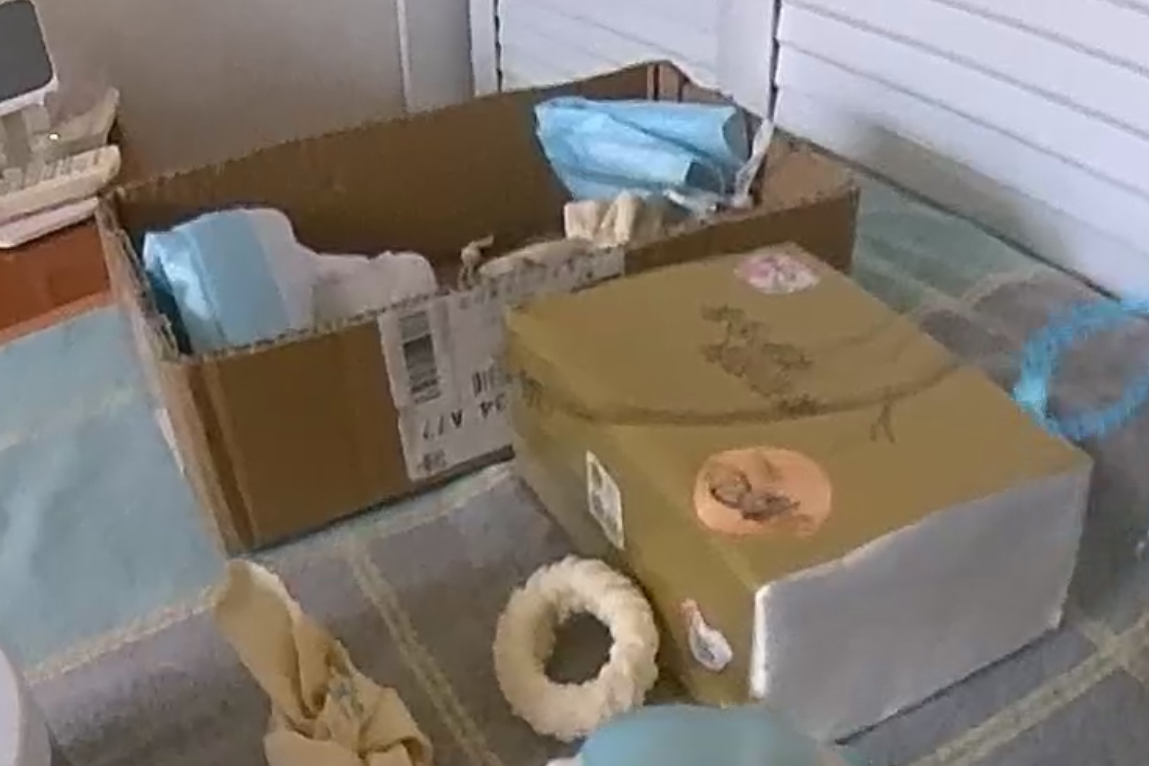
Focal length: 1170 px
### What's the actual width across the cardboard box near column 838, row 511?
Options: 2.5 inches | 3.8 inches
3.8 inches

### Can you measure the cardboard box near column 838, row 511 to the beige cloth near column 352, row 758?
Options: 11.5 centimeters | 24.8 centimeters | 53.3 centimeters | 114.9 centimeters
11.5 centimeters

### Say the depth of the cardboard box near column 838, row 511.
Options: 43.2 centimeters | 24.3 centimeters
24.3 centimeters

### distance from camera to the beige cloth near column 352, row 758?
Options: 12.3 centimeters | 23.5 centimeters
23.5 centimeters

